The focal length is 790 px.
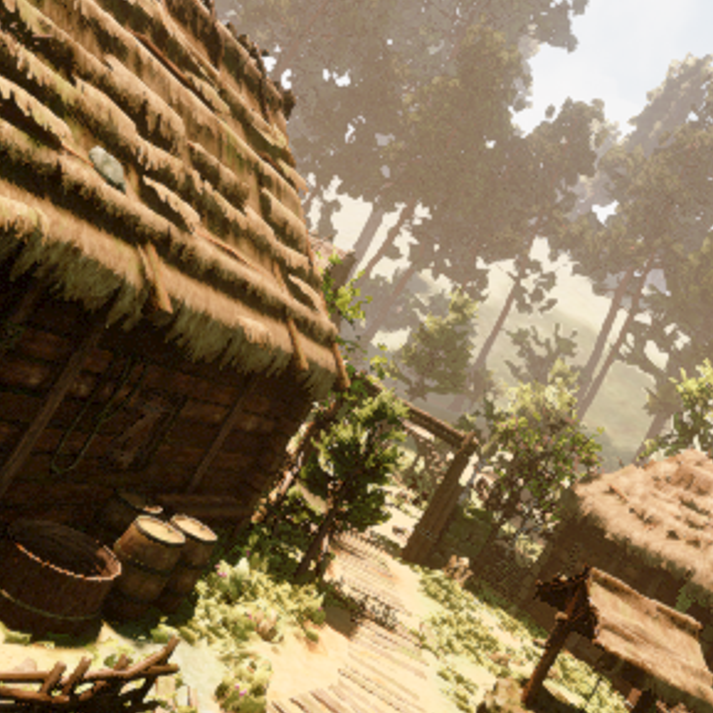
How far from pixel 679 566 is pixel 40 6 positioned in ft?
56.2

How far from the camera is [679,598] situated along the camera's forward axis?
61.3 ft

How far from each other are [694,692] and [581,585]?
2.02 m

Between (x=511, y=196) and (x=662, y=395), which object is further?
(x=511, y=196)

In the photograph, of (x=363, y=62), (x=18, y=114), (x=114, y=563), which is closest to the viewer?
(x=18, y=114)

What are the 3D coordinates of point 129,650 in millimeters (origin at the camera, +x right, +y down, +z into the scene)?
(-2407, 3171, 9127)

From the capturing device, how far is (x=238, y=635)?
1066 cm

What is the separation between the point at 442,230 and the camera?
6343cm

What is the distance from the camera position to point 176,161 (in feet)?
35.3

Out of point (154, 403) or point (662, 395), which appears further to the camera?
point (662, 395)

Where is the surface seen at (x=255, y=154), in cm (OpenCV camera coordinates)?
(-169, -358, 1401)

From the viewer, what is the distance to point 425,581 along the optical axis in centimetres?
1862

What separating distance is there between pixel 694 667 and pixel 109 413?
874 cm

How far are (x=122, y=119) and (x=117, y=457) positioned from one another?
4512 millimetres

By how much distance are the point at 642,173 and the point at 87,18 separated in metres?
64.0

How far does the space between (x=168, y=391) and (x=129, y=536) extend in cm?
250

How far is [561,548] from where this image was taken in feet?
73.8

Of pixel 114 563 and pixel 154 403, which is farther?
pixel 154 403

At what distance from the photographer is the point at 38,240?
7.88 metres

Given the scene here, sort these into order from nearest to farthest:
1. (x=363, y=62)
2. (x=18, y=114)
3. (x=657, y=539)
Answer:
(x=18, y=114) → (x=657, y=539) → (x=363, y=62)

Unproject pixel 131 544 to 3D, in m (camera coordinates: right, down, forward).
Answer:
(-2.50, 2.12, 9.54)

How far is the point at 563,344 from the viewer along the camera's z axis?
216ft

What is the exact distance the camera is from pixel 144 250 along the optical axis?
9619mm
